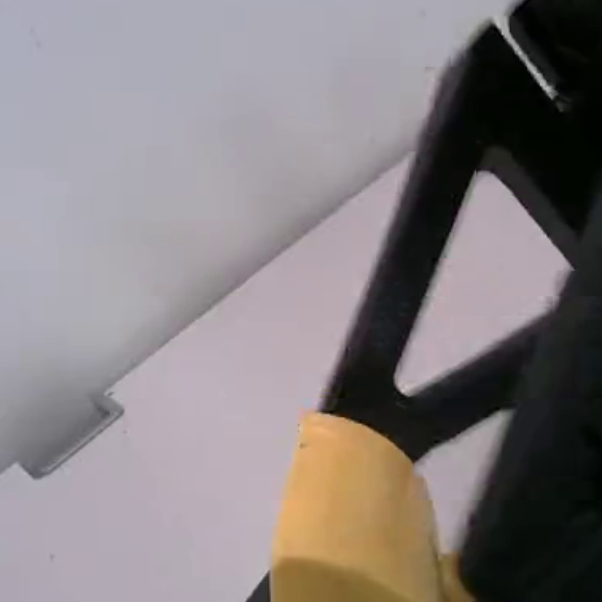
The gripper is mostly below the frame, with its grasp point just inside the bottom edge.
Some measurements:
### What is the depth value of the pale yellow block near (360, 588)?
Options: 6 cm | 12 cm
6 cm

